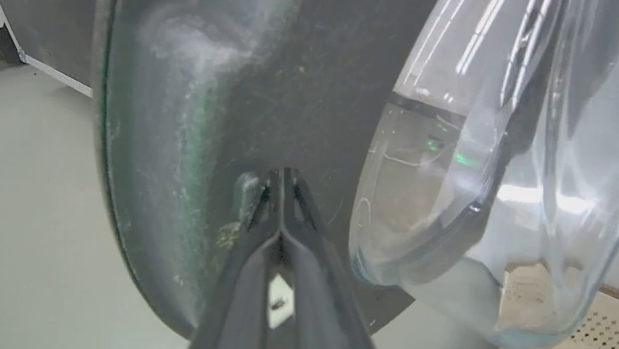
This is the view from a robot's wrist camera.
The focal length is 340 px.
quick q: the surface at <53, 126> farther from cam than the surface at <48, 344>? Yes
Could you work out the distance between the surface at <74, 238> and the surface at <48, 344> (cm)? Roughly is fine. Around 24 cm
I need the actual distance from the surface at <5, 297> to the surface at <6, 189>, not the on-screen one. Give it in cm. Roughly is fine. Around 38 cm
How distant is the surface at <53, 126> from the surface at <2, 256> (cm)? Roughly is fine. Around 51 cm
Is the surface at <5, 297> nearer the camera than the surface at <84, 215>, or is it the reverse? The surface at <5, 297>
Does the camera see the surface at <74, 238> from a shorter distance than the surface at <6, 189>? Yes
